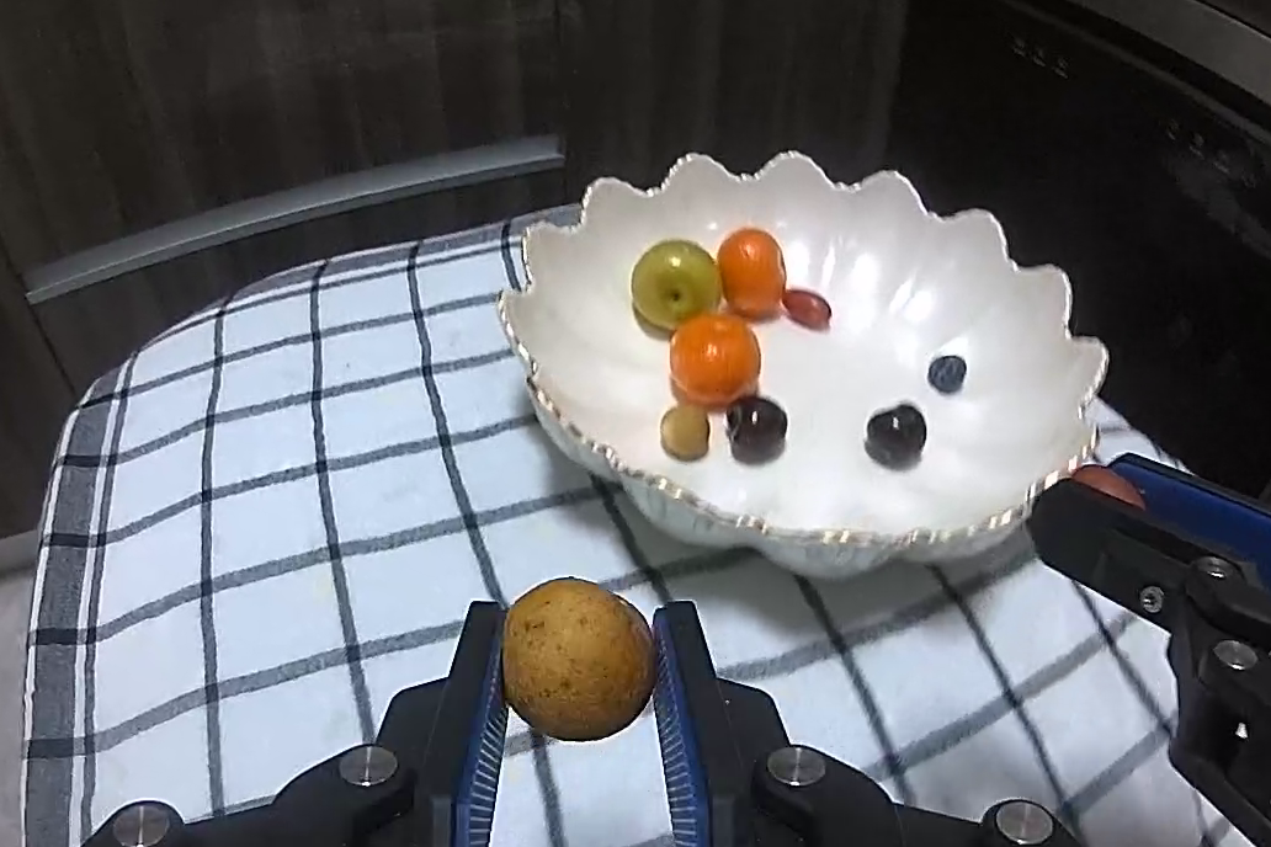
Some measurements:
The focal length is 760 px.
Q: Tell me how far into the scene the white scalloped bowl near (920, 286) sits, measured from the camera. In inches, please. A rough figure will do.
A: Roughly 16 in from the viewpoint.
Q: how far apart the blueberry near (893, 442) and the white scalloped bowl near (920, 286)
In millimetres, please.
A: My estimate is 130 mm.
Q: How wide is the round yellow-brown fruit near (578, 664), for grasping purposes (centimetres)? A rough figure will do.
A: About 2 cm.
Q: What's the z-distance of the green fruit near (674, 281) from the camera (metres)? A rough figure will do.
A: Estimated at 0.37 m.
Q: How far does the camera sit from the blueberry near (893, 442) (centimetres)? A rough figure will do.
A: 32 cm, roughly.
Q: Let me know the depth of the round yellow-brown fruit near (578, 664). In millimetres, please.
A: Roughly 103 mm.
